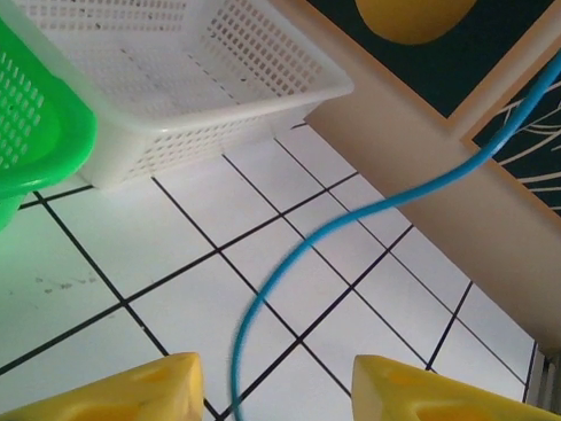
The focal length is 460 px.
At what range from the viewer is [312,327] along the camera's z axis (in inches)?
15.00

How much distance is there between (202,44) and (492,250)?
1.559 feet

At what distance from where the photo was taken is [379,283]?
0.470 metres

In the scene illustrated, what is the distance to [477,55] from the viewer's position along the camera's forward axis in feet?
1.853

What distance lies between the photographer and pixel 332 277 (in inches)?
17.24

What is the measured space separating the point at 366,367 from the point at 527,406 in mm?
26

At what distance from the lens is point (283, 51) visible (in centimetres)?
55.3

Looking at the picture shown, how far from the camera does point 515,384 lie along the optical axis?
0.472 metres

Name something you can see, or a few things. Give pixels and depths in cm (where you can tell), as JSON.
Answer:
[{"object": "low tan wall", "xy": [456, 187]}, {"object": "white basket", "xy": [158, 61], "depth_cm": 53.2}, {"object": "blue cable", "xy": [356, 215]}]

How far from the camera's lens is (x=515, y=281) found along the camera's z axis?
607 millimetres

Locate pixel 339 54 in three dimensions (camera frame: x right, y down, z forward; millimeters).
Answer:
(84, -225, 656)

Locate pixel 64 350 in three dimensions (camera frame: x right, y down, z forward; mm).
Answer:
(-128, 83, 265)

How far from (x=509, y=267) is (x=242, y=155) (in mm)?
388

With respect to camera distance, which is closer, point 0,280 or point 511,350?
point 0,280

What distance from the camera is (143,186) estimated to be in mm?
391

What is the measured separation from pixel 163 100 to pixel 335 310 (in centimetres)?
28.1

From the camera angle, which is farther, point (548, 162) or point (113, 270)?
point (548, 162)

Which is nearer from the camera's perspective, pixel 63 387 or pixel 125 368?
pixel 63 387
